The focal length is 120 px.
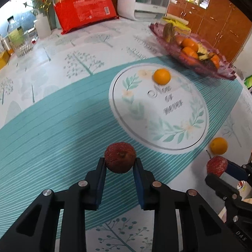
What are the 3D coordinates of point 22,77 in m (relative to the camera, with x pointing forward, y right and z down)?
(0.206, -0.269, -0.135)

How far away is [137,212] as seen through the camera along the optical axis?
4.92 inches

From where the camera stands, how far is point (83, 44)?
0.273 metres

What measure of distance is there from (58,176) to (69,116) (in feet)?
0.304

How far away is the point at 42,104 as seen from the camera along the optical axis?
176mm

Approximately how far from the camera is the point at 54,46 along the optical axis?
0.888 ft

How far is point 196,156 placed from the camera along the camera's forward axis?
0.167 m

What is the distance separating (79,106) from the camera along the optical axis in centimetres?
18.2

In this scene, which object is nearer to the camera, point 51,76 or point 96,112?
point 96,112

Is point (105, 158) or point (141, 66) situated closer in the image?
point (105, 158)

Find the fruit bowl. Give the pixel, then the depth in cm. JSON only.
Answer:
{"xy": [196, 56], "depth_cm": 19.6}

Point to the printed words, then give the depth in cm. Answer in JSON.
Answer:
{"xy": [167, 101], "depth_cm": 20.6}

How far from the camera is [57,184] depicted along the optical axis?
0.420ft

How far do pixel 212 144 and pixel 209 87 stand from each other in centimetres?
17.6

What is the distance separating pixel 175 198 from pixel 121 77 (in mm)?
214

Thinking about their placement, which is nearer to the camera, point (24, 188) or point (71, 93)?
point (24, 188)

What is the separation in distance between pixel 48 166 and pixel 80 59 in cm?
23.9

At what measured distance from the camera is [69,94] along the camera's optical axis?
190 mm

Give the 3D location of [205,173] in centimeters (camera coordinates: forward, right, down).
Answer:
(15.5, 13.5, 7.7)
